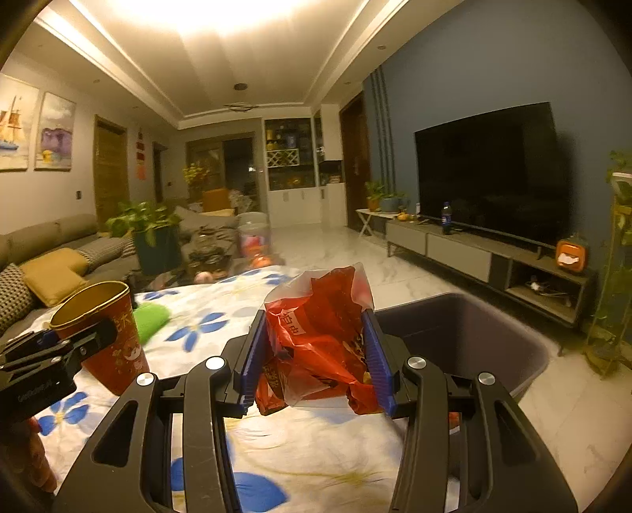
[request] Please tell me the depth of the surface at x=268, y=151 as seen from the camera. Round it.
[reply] 4.7m
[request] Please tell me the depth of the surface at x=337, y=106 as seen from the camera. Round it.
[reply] 4.1m
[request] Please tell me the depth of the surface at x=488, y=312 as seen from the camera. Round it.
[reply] 0.3m
